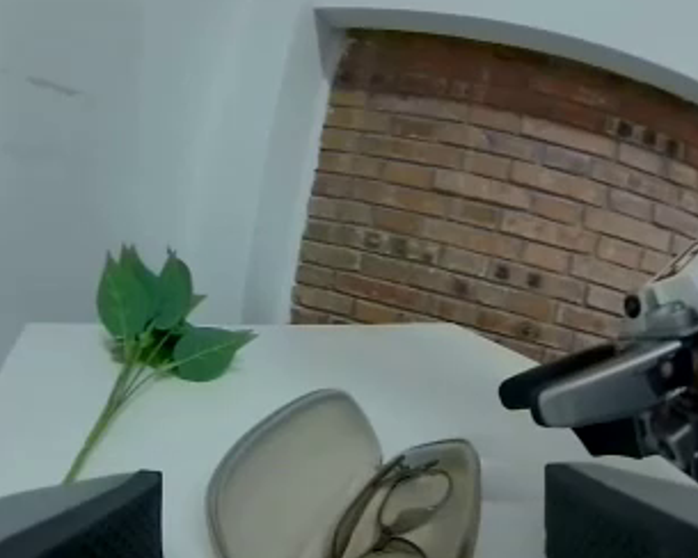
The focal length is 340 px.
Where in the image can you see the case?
(346, 517)

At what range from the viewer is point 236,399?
317mm

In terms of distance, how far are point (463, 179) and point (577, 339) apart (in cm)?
47.8

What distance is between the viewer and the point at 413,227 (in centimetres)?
82.1

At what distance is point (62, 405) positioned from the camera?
23.2 cm

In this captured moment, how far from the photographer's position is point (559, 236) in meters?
0.730

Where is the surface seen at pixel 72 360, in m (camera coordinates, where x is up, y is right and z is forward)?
(-0.080, -0.291, 0.302)

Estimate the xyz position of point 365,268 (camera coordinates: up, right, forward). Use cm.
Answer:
(2.6, 4.0, 86.2)

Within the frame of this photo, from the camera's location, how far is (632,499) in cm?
6.0

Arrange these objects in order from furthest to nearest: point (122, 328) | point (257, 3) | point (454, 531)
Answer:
point (257, 3), point (122, 328), point (454, 531)

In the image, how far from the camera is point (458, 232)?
2.604 ft

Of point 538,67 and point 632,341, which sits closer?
point 632,341

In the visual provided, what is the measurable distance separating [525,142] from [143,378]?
2.821 ft

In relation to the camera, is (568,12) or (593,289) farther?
(593,289)

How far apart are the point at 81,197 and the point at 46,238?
0.273ft

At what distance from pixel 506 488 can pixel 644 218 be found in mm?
779

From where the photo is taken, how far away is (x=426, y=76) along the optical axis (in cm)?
78.3

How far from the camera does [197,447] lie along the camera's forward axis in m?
0.238
